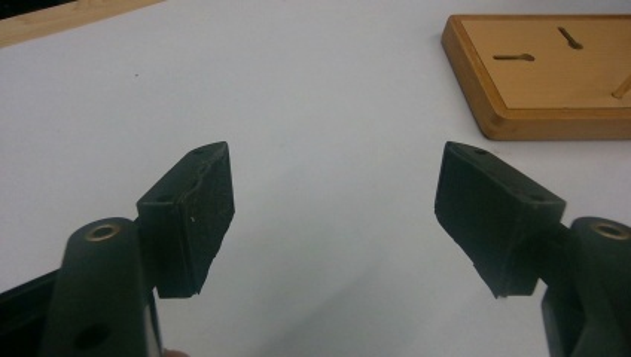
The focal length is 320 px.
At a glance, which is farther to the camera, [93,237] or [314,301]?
[314,301]

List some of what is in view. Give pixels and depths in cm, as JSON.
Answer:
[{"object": "board", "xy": [552, 82], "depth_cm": 21.6}]

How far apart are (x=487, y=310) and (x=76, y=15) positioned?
401mm

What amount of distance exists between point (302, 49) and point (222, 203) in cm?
20.9

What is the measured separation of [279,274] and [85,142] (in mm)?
157

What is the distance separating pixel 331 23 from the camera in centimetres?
29.4

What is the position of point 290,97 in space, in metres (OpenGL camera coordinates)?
(-0.018, 0.059, -0.235)

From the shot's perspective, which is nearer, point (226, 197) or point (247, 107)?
point (226, 197)

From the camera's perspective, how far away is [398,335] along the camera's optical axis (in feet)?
0.472

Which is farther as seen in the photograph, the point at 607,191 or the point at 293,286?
the point at 607,191

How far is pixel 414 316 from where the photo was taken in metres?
0.149

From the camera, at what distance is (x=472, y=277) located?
160 mm

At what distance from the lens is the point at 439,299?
154mm

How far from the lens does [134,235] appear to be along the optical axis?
7.1 cm

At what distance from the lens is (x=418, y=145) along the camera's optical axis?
211 mm

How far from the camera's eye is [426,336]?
0.144 m

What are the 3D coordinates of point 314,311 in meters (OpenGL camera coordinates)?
(0.000, -0.062, -0.150)

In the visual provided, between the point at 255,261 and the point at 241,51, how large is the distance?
0.184 metres
